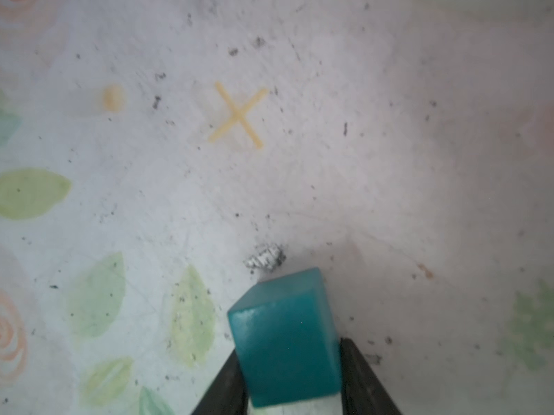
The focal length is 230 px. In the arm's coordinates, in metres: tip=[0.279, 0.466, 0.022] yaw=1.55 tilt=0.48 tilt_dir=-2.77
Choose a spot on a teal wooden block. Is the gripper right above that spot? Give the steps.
Teal wooden block: pixel (281, 322)
Going straight down, the gripper lands at: (292, 353)
Gap right in the image ≈ 0.001 m
Gap up in the image ≈ 0.021 m
Image right, in the arm's axes = (cos(yaw), sin(yaw)) = (cos(1.55), sin(1.55)) = (0.021, 1.000)
Image up, in the arm's axes = (-sin(yaw), cos(yaw)) = (-1.000, 0.021)
Move = gap right * image right + gap up * image up = 0.001 * (0.021, 1.000) + 0.021 * (-1.000, 0.021) = (-0.021, 0.001) m
Target = tip + move = (0.279, 0.466) + (-0.021, 0.001) = (0.258, 0.467) m
Distance to move = sqrt((-0.021)^2 + 0.001^2) = 0.021 m
Lined up (within 0.02 m)? 0.021 >= 0.02, so no
